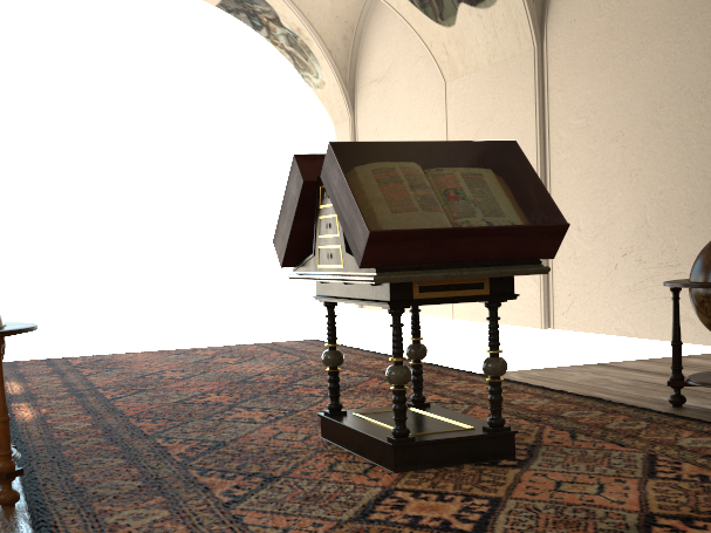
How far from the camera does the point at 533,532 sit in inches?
183

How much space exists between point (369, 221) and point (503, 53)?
1157 centimetres

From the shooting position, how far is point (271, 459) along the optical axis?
21.4ft

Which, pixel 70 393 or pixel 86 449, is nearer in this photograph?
pixel 86 449

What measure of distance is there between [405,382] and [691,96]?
805cm

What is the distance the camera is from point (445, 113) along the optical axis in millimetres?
18645

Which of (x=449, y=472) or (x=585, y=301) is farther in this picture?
(x=585, y=301)

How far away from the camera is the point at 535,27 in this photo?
51.4 feet

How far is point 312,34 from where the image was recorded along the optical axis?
871 inches

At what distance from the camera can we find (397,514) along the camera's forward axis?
506 centimetres

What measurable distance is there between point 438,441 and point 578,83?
9.89 m

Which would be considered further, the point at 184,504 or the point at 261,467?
the point at 261,467

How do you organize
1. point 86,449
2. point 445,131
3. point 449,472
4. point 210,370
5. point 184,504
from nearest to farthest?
point 184,504 < point 449,472 < point 86,449 < point 210,370 < point 445,131

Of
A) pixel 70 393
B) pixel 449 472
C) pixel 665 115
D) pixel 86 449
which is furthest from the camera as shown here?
pixel 665 115

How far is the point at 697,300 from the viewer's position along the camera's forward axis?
308 inches

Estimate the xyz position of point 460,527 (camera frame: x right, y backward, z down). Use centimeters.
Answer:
(49, -477, 121)

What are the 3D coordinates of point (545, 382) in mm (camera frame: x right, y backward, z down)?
(1796, -9832, 1101)

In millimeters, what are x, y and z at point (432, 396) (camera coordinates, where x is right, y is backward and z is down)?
(674, -9021, 1135)

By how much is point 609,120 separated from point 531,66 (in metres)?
2.12

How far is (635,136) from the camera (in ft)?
45.0

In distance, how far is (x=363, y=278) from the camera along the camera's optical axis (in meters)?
5.91

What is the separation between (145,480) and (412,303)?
1.89 meters

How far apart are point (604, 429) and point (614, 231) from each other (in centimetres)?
745
